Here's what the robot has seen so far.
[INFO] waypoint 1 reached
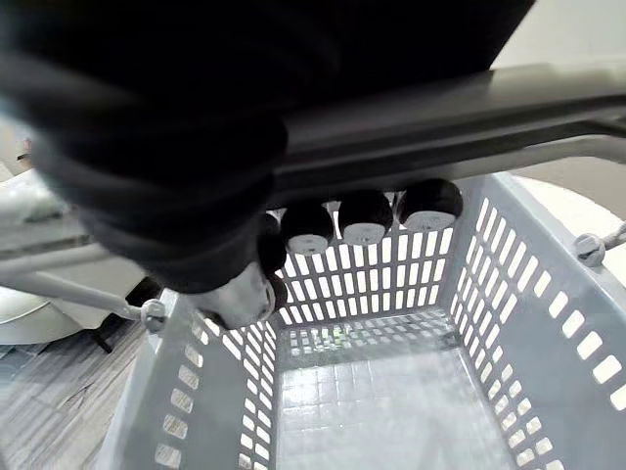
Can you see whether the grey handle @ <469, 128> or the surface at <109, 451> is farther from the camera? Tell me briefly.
It's the surface at <109, 451>.
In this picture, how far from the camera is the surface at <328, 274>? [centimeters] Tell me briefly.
Somewhere near 33.9 centimeters.
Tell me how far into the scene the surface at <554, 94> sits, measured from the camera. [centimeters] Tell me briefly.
The camera is 6.5 centimeters from the surface at <554, 94>.
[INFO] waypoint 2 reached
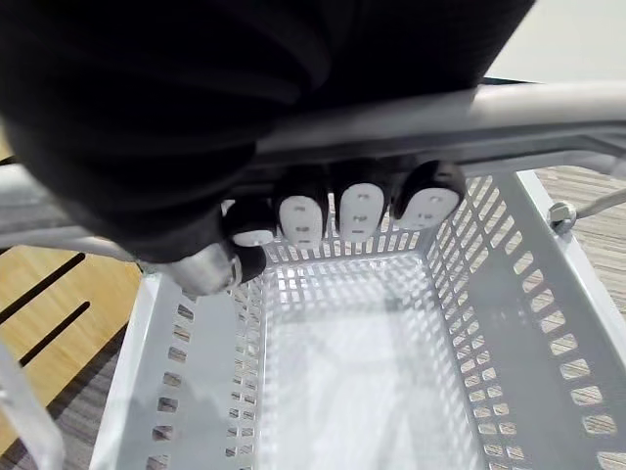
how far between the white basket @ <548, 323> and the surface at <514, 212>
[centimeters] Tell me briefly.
The distance is about 7.6 centimeters.
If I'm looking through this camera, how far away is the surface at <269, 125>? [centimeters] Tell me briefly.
It's roughly 6.2 centimeters from the lens.
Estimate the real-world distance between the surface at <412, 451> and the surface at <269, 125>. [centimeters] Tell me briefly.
~33.5 centimeters
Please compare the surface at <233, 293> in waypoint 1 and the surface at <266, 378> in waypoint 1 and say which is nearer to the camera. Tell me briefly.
The surface at <233, 293> in waypoint 1, it seems.
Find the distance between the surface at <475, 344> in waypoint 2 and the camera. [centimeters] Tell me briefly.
About 27.3 centimeters from the camera.
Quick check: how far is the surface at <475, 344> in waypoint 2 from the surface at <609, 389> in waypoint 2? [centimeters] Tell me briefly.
Roughly 13.9 centimeters in a straight line.
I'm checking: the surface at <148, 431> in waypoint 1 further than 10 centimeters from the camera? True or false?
true
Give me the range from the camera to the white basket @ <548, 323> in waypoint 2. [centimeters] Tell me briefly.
That's 17.8 centimeters.
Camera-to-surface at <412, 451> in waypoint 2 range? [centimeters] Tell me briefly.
Its depth is about 28.6 centimeters.
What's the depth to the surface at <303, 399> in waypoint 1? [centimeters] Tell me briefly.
33.5 centimeters.
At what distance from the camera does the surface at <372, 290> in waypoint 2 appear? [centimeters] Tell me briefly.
Depth: 35.3 centimeters.
